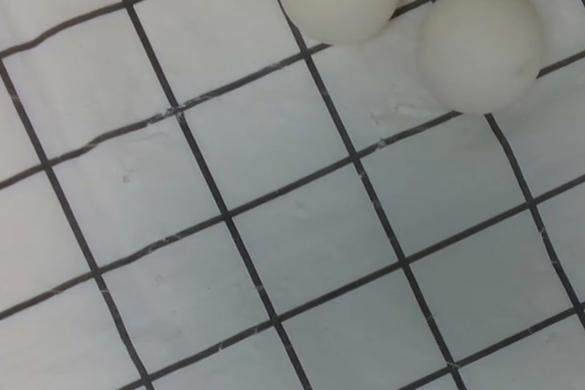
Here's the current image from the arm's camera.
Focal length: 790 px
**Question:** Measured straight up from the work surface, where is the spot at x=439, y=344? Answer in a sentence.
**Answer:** Measured up from the work surface, the spot at x=439, y=344 is at 0 mm.

